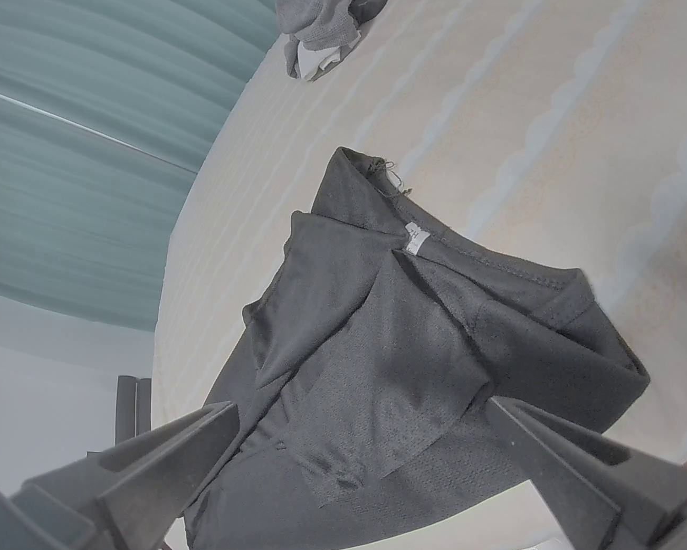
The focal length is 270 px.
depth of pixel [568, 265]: 9.9 centimeters
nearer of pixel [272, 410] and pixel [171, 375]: pixel [272, 410]
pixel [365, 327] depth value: 16.2 centimeters
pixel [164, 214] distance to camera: 159.6 centimeters
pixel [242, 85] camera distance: 124.7 centimeters
